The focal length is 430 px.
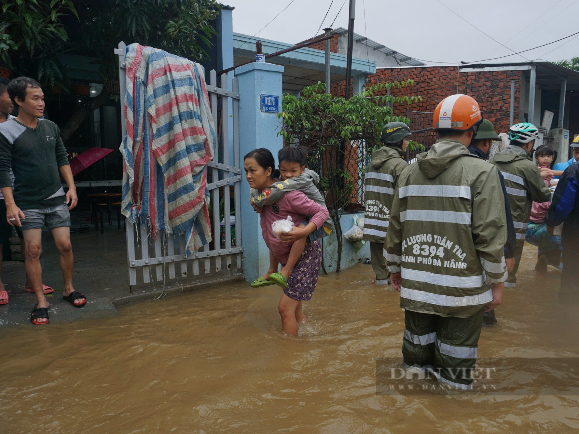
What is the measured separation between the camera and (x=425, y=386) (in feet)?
8.74

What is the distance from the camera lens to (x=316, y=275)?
3.48 meters

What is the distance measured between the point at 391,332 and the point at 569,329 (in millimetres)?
1723

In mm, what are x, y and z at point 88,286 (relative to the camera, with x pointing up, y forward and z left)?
(-750, 4684, 2179)

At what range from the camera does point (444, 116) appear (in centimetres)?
251

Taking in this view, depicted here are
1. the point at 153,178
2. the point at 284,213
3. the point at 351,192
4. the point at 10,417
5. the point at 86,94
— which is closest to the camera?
the point at 10,417

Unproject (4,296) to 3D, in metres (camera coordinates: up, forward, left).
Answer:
(-0.73, 4.00, 2.63)

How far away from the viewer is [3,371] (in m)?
2.94

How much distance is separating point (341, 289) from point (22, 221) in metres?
3.40

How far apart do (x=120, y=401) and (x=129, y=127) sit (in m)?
2.59

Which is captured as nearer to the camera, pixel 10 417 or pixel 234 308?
pixel 10 417

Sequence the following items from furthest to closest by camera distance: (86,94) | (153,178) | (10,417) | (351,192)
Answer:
(86,94)
(351,192)
(153,178)
(10,417)

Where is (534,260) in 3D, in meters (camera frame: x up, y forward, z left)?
(-0.72, 6.92, -4.00)

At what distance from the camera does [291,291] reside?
3.42m

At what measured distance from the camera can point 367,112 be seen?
580 cm

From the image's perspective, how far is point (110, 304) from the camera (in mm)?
4180

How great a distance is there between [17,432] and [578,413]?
10.2ft

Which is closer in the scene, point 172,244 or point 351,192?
point 172,244

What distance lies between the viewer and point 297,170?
134 inches

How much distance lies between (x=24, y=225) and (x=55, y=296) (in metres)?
0.88

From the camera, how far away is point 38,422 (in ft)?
7.75

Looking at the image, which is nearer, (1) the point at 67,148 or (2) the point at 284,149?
(2) the point at 284,149

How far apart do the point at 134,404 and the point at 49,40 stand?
5273 mm
